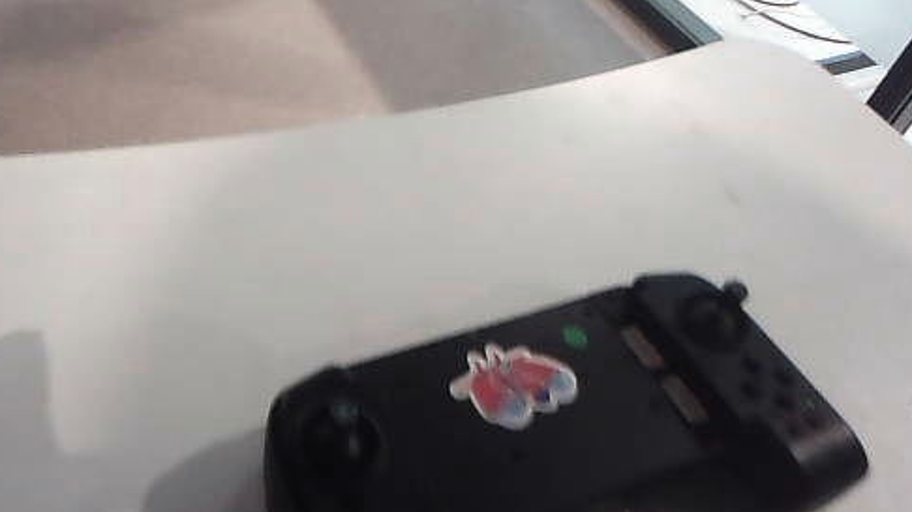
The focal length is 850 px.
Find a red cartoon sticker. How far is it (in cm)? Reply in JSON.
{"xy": [515, 385], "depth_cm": 32.3}
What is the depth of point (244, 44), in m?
1.646
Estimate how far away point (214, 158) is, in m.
0.424
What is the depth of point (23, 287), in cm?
35.1
